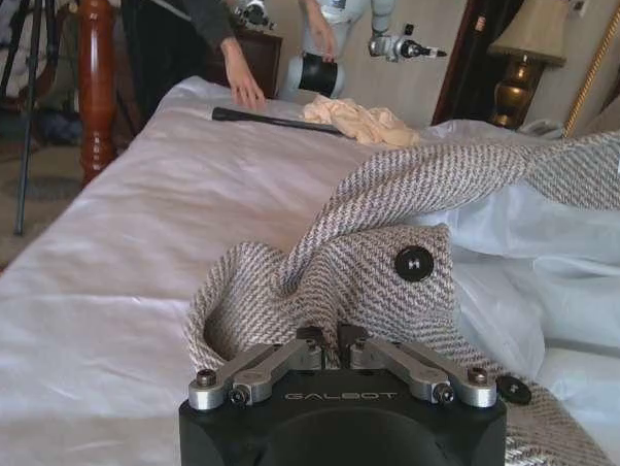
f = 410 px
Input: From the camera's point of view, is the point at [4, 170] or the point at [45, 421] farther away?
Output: the point at [4, 170]
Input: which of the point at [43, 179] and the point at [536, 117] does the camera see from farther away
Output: the point at [536, 117]
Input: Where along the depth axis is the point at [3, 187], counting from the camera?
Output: 1.93 m
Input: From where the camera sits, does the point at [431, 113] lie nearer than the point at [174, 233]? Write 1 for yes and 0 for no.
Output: 0
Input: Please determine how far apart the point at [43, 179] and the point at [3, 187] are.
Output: 0.20 m
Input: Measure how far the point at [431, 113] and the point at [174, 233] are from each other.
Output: 3.82 m
